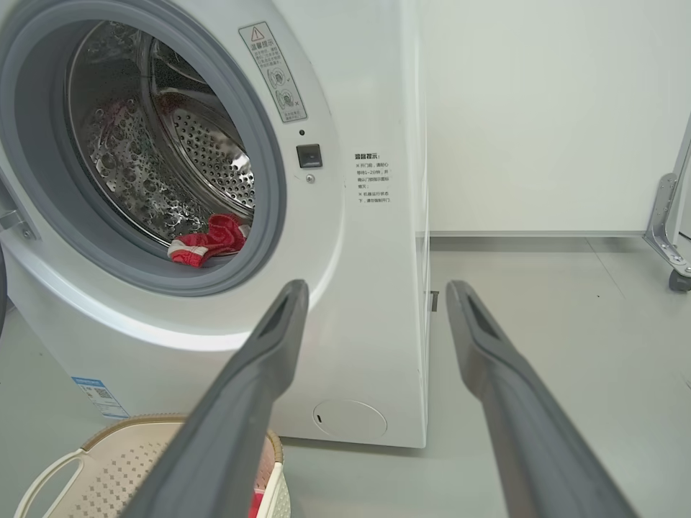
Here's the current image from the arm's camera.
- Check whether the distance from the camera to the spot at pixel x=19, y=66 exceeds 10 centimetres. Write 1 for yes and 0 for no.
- 1
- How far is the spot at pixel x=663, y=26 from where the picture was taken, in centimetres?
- Approximately 61.3 centimetres
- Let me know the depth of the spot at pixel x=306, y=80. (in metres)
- Approximately 0.282 metres
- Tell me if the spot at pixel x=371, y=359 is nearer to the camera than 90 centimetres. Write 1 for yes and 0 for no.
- 1
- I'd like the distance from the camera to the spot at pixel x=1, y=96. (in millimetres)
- Approximately 346 millimetres
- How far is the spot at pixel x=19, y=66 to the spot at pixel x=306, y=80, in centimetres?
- Approximately 28.0 centimetres
